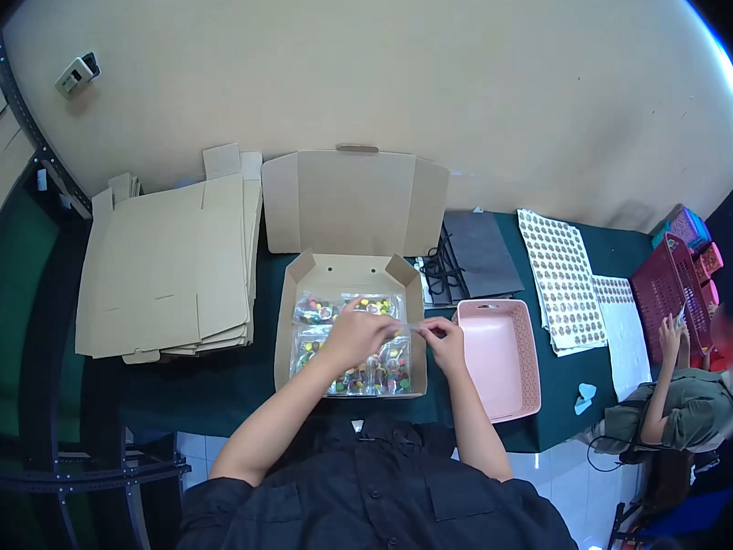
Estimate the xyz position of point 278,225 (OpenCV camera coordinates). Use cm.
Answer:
(-23.3, -13.1, 71.6)

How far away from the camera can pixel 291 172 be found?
66.4cm

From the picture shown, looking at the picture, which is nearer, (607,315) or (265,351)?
(265,351)

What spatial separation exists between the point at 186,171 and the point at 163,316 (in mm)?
408

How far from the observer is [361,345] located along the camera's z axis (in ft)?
1.314

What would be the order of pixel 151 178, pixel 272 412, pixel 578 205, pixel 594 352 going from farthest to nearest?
pixel 578 205 > pixel 594 352 > pixel 151 178 > pixel 272 412

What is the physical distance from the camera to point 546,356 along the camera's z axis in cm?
68.3

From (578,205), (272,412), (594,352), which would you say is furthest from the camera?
(578,205)

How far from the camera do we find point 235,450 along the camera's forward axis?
303 millimetres

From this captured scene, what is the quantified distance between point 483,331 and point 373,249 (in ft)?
1.291

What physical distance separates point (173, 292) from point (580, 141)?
1460 millimetres

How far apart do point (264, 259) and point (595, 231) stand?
1468mm

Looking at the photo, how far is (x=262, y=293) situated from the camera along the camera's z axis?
0.662 meters

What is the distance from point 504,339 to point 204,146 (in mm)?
955

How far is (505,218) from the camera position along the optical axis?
918mm

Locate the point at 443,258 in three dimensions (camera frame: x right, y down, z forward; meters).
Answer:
(0.224, -0.049, 0.795)

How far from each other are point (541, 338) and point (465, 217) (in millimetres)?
460

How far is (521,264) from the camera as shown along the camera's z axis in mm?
822

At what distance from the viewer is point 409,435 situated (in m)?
0.450

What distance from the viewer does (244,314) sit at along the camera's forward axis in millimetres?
460

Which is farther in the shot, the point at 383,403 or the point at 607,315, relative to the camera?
the point at 607,315

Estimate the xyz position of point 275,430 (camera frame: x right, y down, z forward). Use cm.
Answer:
(-12.6, 21.9, 33.6)

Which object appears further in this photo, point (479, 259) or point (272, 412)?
point (479, 259)
